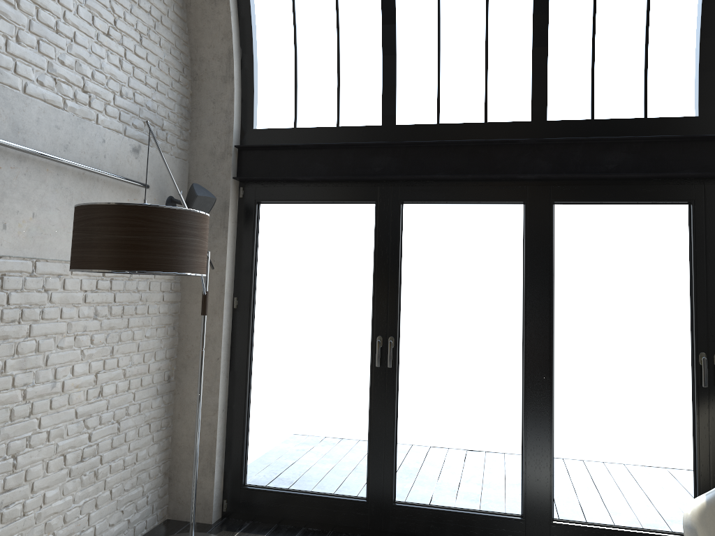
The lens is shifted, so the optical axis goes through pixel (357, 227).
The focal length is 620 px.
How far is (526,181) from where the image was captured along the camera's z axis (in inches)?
162

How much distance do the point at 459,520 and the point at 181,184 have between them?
294 centimetres

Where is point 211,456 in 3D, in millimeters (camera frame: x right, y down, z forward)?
(-1003, 1573, 4257)

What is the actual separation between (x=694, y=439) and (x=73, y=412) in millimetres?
3604

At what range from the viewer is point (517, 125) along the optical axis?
4.14 metres

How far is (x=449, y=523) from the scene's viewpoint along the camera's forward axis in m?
3.99

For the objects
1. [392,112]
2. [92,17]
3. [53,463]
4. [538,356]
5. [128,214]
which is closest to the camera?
[128,214]

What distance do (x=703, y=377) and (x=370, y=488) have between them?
2.20 meters

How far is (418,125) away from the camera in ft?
14.1

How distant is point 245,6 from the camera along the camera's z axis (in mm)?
4499

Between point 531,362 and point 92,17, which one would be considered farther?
point 531,362

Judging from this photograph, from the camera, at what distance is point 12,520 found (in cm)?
293

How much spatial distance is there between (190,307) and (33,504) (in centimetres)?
163

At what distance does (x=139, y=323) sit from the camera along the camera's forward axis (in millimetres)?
3930

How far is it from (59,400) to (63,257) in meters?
0.75

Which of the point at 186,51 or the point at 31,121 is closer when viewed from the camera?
the point at 31,121

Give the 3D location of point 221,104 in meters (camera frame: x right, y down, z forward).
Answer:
(-0.99, -0.90, 4.50)

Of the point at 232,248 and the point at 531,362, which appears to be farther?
the point at 232,248

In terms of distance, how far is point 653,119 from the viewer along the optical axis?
3.95 meters

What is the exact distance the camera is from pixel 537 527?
387 centimetres

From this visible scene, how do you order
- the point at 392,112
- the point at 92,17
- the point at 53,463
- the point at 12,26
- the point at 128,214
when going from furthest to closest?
the point at 392,112
the point at 92,17
the point at 53,463
the point at 12,26
the point at 128,214

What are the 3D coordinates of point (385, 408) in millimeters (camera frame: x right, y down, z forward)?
(185, 1216, 4154)

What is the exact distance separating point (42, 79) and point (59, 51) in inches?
8.3
